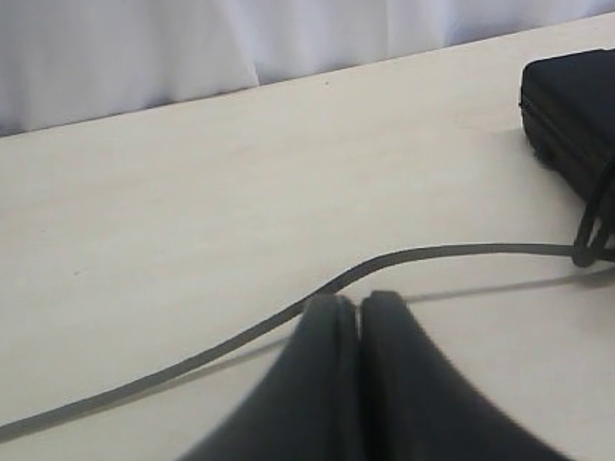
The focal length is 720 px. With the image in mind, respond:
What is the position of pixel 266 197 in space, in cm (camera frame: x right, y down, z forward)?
(-2.9, -2.3, 51.2)

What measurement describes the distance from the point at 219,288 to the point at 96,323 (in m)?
0.071

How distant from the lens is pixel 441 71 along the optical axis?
25.22 inches

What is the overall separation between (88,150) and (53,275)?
169 millimetres

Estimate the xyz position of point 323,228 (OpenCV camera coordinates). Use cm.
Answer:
(1.1, -0.1, 47.0)

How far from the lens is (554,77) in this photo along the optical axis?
46.9 centimetres

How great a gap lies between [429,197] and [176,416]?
218mm

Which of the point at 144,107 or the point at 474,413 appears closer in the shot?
the point at 474,413

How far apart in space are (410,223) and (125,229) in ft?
0.639

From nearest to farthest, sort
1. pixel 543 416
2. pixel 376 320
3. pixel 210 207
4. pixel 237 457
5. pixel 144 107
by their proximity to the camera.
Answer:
pixel 237 457 → pixel 376 320 → pixel 543 416 → pixel 210 207 → pixel 144 107

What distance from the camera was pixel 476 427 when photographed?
0.074 m

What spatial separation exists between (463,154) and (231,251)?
183 mm

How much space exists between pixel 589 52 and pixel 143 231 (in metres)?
0.333

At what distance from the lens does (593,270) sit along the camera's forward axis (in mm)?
398

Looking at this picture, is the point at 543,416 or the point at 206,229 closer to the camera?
the point at 543,416

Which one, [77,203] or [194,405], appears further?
[77,203]

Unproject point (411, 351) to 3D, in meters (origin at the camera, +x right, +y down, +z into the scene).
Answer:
(0.013, 0.015, 0.093)

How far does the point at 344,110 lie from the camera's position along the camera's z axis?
0.606m

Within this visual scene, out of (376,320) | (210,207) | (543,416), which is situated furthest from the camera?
(210,207)

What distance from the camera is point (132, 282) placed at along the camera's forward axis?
45.5 cm

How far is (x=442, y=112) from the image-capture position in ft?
1.895

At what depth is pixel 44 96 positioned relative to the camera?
63.9cm

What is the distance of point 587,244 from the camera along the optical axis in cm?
38.8
